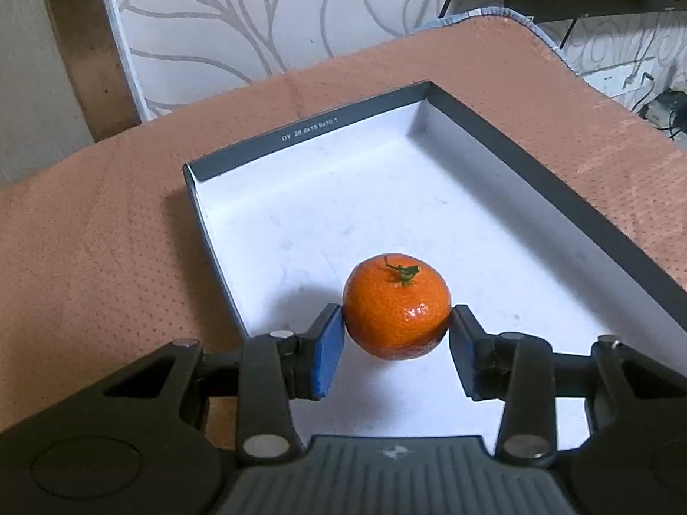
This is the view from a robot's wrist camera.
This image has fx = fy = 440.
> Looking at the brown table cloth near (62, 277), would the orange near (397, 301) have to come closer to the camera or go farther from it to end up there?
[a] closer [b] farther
[b] farther
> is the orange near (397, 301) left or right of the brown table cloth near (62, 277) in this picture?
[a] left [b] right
[b] right
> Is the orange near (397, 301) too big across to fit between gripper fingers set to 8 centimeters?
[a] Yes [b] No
[b] No
